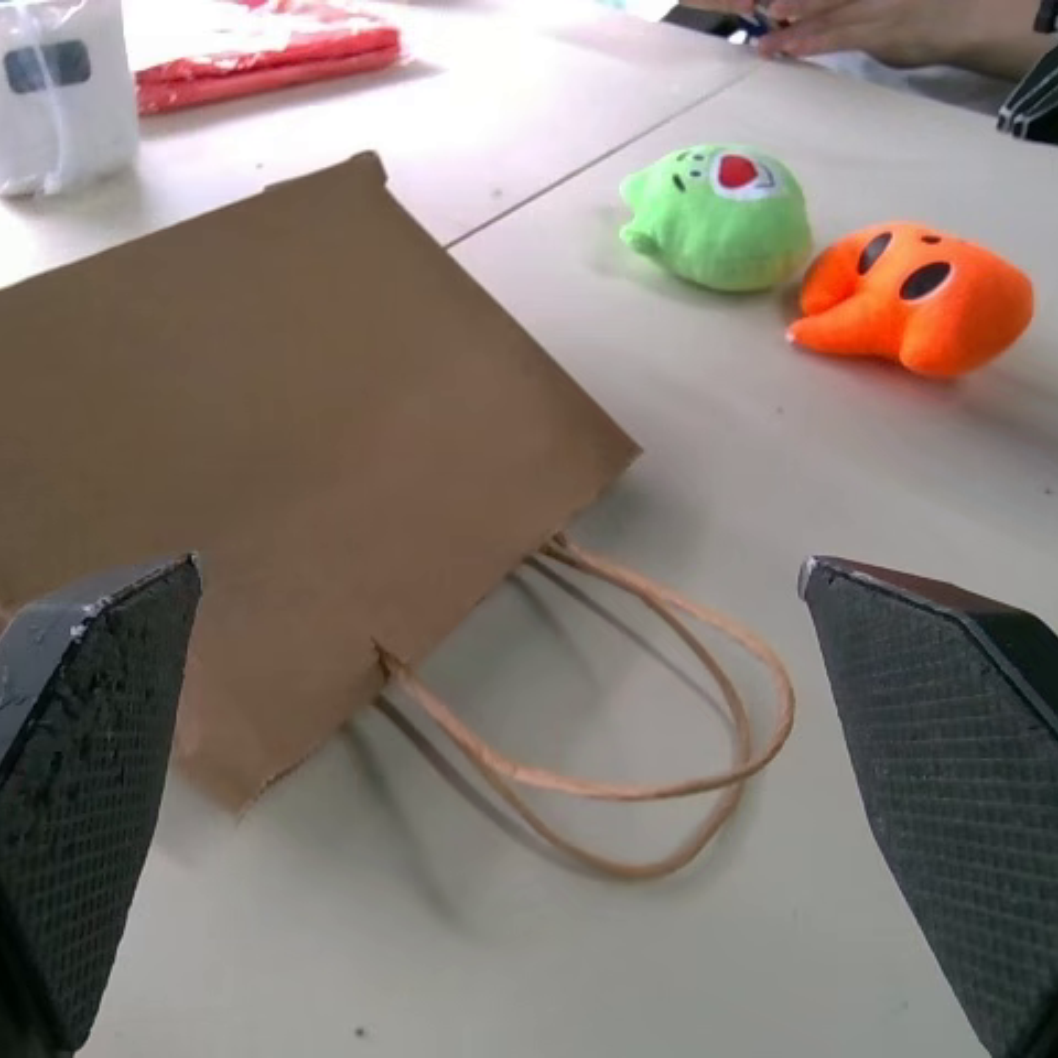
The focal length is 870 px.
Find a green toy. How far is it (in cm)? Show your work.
Position in the image: (719, 210)
Endpoints: (633, 219), (807, 219)
Span in the image = 807 − 633 = 174 px
True span ≈ 8.1 cm
Distance from the camera = focal length × true span / span in the image = 870 × 8.1 / 174 = 40.5 cm
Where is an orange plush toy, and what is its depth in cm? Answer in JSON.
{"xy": [911, 296], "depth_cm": 36.5}
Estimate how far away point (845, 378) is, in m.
0.381
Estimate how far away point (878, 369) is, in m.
0.389
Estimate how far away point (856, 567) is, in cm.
9.3
